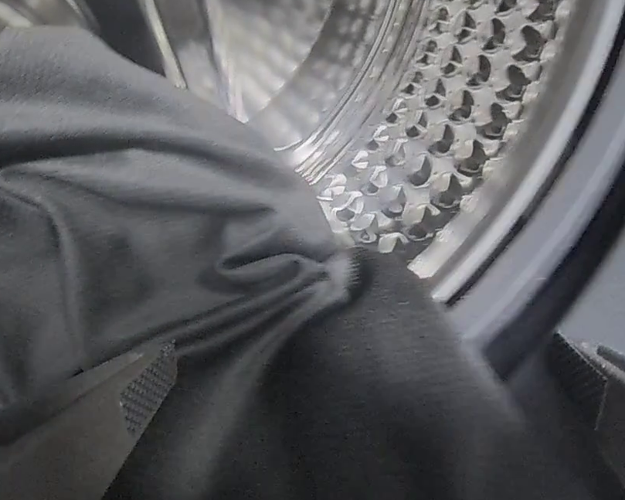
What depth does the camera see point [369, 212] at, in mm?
283 mm

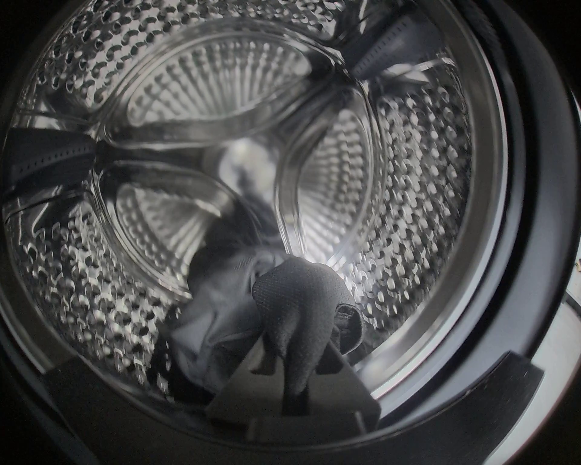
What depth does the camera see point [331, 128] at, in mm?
221 mm

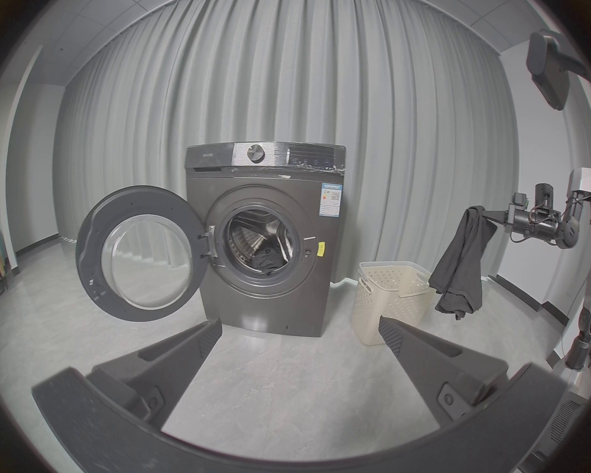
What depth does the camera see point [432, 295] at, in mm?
634 mm

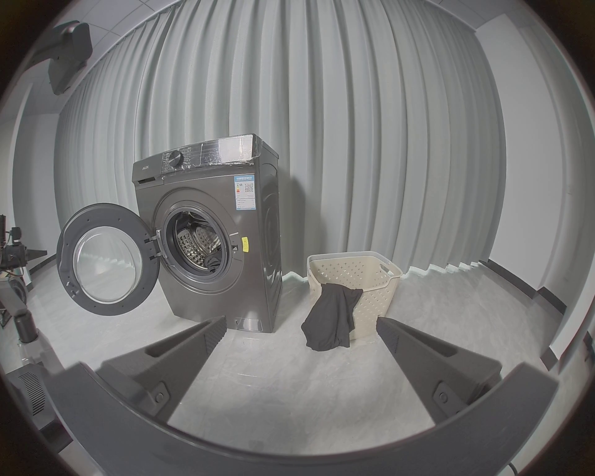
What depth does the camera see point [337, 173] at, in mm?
960 mm

